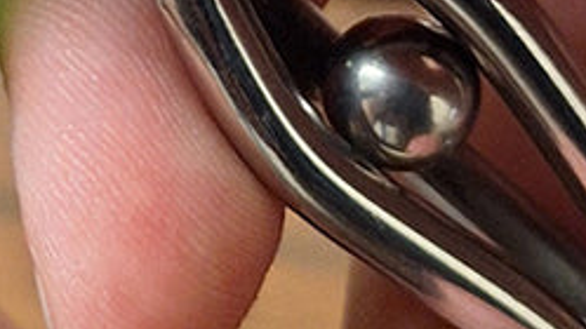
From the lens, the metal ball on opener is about 21.4 cm away.
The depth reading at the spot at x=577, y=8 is 28.0 cm.
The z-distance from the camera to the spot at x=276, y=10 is 22.1 cm.
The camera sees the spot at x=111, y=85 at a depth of 23.7 cm.
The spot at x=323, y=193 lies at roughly 21.7 cm from the camera.
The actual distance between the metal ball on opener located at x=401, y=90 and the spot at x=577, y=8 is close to 7.0 cm.
